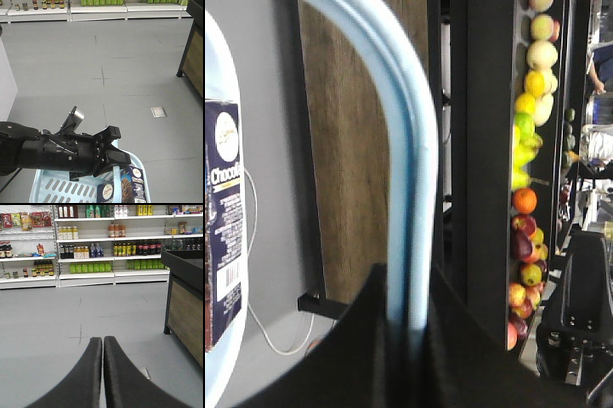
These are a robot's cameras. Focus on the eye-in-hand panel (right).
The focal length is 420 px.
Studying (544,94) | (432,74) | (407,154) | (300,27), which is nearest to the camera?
(407,154)

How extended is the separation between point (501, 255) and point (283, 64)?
33.84 inches

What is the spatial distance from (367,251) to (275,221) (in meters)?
0.308

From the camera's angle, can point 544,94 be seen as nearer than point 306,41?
No

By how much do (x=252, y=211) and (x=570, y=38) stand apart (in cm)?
143.4

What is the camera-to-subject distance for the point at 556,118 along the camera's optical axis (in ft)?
4.977

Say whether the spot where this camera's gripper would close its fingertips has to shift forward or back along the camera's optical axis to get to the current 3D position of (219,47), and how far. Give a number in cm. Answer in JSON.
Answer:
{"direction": "forward", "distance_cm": 8.6}

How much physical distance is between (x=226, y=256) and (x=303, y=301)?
133.7cm

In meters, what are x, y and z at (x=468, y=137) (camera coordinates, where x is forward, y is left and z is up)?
(1.004, -0.142, 0.161)

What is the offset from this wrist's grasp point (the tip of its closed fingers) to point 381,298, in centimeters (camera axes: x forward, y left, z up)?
(-2.6, 0.5, 0.4)

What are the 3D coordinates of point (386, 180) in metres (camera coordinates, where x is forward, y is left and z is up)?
(1.144, 0.062, 0.064)

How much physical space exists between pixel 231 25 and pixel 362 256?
751 millimetres

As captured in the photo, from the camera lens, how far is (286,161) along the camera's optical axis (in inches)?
52.49

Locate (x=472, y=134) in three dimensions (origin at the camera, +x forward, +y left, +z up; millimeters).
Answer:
(995, -151, 165)

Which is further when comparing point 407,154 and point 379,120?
point 379,120

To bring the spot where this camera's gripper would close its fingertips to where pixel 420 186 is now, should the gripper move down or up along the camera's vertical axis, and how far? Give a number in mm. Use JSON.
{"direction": "up", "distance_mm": 28}

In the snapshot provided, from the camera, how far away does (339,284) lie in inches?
55.51

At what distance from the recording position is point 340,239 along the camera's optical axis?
52.87 inches

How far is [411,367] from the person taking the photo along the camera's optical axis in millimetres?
97

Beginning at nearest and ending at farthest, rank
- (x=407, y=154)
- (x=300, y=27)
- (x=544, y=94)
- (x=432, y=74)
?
(x=407, y=154)
(x=432, y=74)
(x=300, y=27)
(x=544, y=94)

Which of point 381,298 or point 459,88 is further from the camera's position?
point 459,88

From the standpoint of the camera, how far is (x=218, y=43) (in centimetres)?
20.7

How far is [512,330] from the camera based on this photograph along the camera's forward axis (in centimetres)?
119.9

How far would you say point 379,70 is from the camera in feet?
0.271

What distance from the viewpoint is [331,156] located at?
4.132ft

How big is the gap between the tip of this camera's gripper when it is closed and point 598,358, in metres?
0.242
